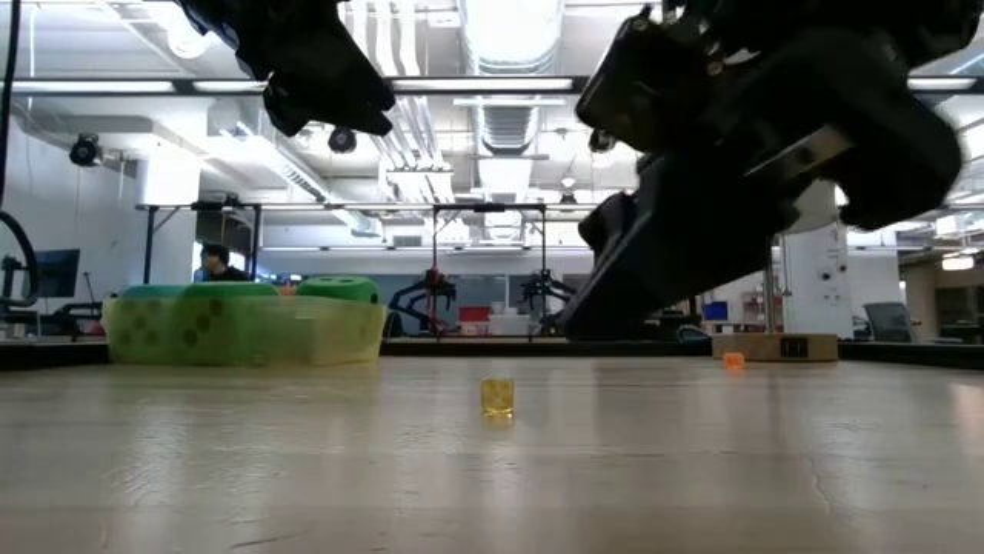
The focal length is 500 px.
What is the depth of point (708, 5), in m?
0.20
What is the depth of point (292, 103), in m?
0.35
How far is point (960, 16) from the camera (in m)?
0.24
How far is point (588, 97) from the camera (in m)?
0.24
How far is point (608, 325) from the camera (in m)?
0.20
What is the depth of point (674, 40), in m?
0.20
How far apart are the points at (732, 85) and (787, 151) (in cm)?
6.4
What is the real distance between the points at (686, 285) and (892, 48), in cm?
15.4
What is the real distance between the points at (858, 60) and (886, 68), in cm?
0.9
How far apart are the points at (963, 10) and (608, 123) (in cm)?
17.5
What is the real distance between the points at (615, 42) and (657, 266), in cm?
10.1
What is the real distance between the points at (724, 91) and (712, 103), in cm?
0.7
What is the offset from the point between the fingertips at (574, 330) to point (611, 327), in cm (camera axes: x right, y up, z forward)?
1.4, 0.2, -0.7
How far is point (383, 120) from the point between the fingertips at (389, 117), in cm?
1.9
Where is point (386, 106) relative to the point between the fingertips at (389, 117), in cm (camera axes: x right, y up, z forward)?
0.2, 0.0, -2.1
